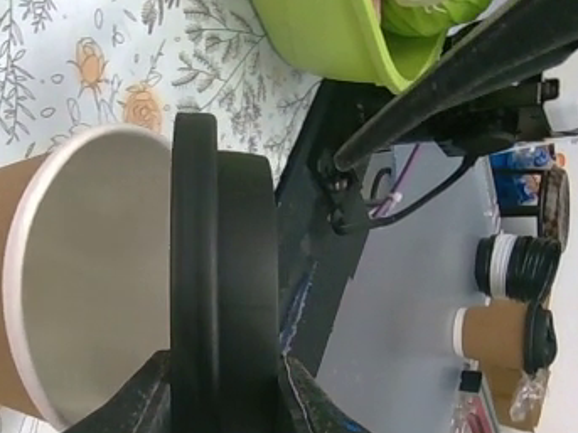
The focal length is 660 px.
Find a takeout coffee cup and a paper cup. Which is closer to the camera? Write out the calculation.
Takeout coffee cup: pixel (509, 334), depth ≈ 76.9 cm
Paper cup: pixel (12, 283), depth ≈ 14.5 cm
Comparison: 14.5 < 76.9
Closer to the camera: paper cup
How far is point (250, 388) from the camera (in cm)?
12.7
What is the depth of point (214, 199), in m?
0.124
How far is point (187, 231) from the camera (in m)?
0.120
